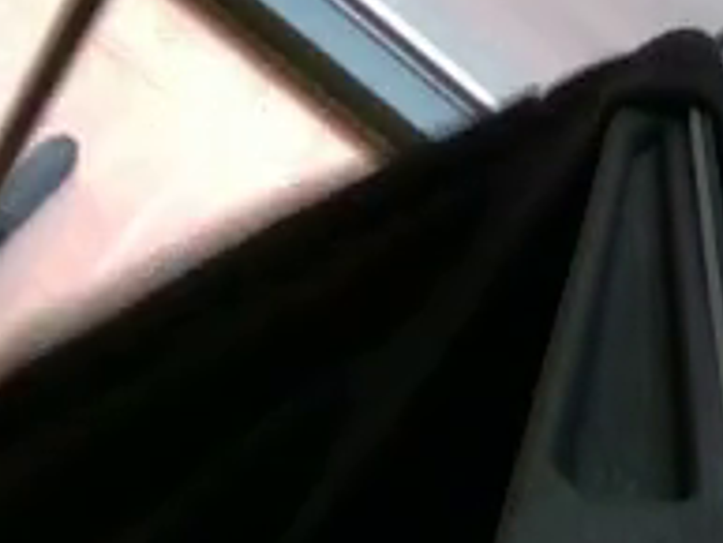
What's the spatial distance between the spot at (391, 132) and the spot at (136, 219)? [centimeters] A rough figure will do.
around 33 cm
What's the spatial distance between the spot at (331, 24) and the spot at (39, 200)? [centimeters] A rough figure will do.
around 40 cm
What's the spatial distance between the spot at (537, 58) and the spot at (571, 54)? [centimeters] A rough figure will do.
around 5 cm
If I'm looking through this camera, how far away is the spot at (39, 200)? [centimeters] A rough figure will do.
around 130 cm
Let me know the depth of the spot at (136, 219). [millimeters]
around 1356 mm
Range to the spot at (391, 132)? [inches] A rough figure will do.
around 60 in
